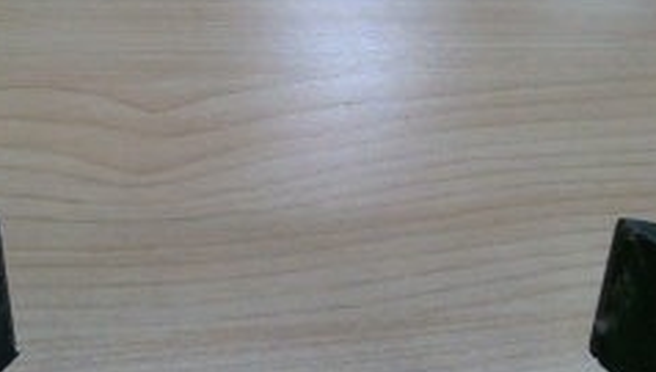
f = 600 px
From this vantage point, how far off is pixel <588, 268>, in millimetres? ~167 millimetres.
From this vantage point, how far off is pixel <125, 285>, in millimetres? ~143 millimetres.
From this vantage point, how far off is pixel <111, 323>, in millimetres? ~135 millimetres.
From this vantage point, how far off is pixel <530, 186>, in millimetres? ~186 millimetres.
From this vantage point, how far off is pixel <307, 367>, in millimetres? ~136 millimetres.
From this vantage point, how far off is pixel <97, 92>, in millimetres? ~190 millimetres.
